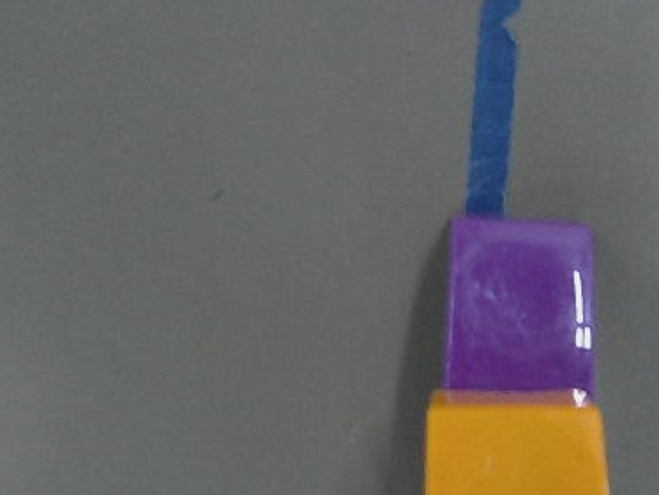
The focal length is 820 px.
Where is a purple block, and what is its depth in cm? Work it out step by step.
Pixel: (522, 274)
Endpoints: (450, 302), (591, 308)
Span in pixels = sqrt((591 - 450)^2 + (308 - 302)^2) = 141 px
Physical span ≈ 3.1 cm
Depth = focal length * physical span / span in pixels = 820 * 3.1 / 141 = 18.0 cm
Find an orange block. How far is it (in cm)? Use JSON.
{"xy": [518, 490], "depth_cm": 14.5}
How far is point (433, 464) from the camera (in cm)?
14.6
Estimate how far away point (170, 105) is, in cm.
19.8
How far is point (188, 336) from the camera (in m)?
0.199
